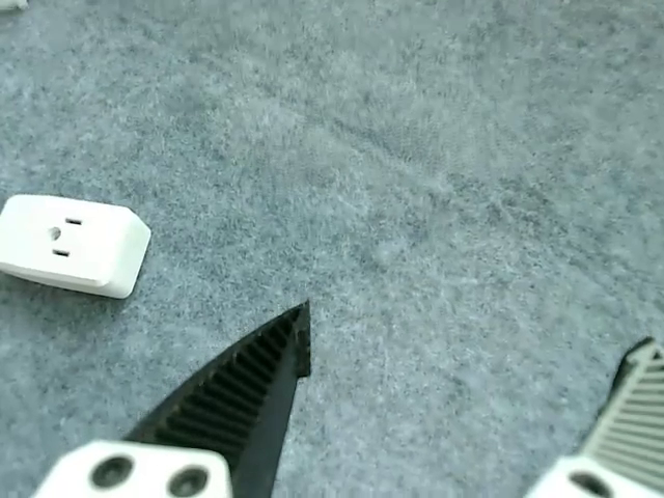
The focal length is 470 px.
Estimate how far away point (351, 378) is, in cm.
16.4
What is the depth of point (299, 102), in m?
0.192
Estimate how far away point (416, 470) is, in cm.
15.7
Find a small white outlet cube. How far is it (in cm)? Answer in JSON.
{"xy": [72, 244], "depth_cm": 15.9}
